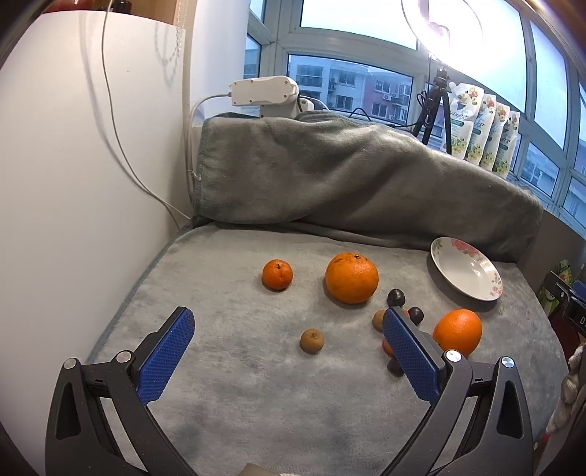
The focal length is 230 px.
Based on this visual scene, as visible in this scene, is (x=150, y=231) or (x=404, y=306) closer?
(x=404, y=306)

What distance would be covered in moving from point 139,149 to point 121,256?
0.155 metres

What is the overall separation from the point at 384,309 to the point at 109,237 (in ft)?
1.259

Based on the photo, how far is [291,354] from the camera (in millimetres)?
225

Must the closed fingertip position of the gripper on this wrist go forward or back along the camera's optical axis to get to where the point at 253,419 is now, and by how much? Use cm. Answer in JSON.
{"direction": "forward", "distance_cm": 2.8}

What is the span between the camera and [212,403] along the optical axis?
16.6 cm

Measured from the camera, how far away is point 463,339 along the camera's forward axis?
0.609ft

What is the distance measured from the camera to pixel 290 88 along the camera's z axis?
296 mm

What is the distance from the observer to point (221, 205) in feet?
1.234

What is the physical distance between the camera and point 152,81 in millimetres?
220

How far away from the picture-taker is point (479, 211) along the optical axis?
34.0cm

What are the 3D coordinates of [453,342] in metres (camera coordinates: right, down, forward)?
(0.192, 0.116, 0.190)

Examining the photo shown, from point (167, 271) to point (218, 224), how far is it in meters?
0.141

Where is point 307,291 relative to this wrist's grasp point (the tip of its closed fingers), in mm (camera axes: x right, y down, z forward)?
(25, 31, 175)

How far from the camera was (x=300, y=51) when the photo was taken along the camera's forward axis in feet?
2.537

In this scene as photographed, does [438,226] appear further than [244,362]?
Yes

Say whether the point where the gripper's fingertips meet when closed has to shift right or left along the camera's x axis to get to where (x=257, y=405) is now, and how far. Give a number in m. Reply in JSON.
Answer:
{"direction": "left", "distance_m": 0.029}

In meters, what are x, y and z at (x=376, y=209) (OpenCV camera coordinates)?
(0.155, -0.060, 0.375)

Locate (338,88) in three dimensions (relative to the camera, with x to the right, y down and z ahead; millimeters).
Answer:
(253, -782, 923)

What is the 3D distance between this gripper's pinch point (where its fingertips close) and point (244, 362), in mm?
129

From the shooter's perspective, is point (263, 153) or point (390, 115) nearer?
point (263, 153)

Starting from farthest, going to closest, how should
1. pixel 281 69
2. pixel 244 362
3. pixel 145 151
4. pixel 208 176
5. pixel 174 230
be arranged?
pixel 281 69 → pixel 174 230 → pixel 208 176 → pixel 145 151 → pixel 244 362

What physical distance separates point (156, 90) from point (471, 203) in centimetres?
59.3

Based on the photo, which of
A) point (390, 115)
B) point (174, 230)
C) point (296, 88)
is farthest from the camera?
point (390, 115)

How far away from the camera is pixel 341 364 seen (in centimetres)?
21.6

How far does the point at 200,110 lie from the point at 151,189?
0.195 meters

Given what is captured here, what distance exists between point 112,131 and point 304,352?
1.155 ft
